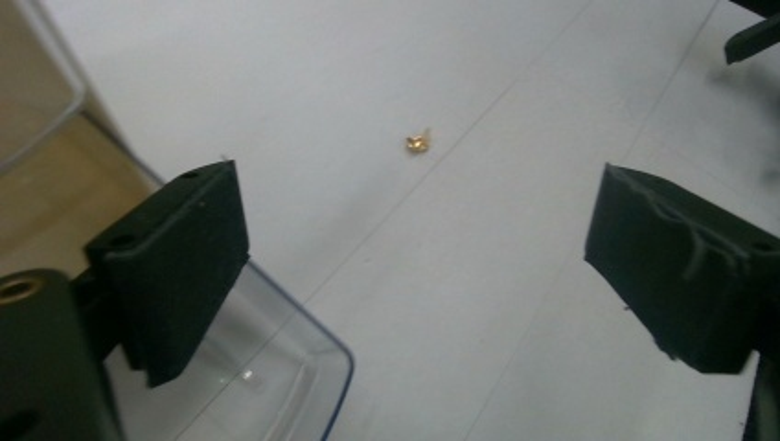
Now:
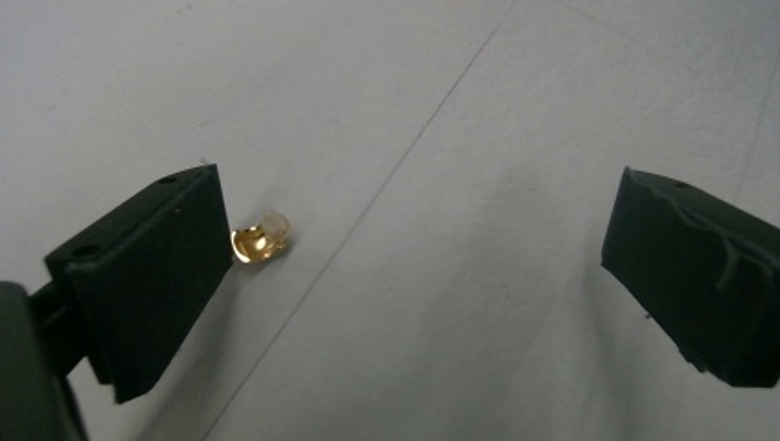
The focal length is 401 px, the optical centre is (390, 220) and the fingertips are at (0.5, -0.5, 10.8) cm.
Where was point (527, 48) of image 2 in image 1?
[533, 95]
